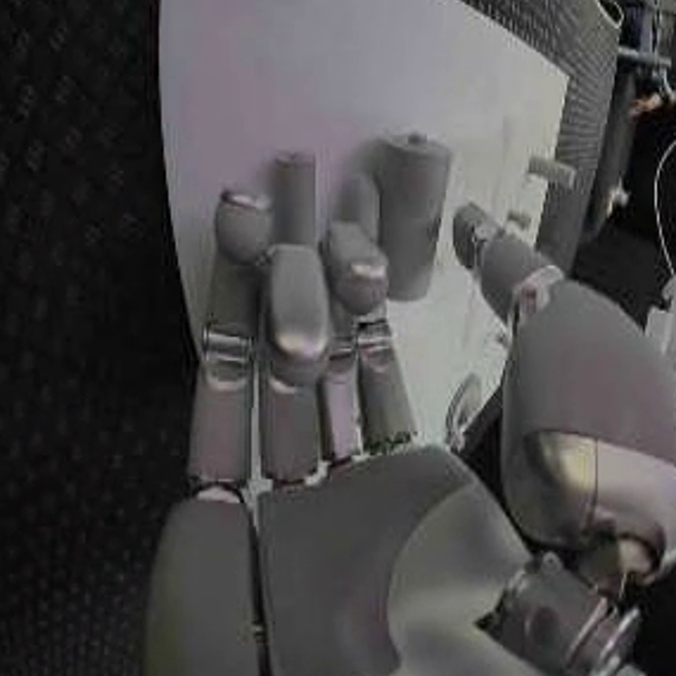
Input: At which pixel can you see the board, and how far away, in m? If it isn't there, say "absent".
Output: (311, 53), 0.098 meters
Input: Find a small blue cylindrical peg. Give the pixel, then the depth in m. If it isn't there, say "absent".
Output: absent
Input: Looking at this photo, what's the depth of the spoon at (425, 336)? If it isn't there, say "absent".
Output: absent
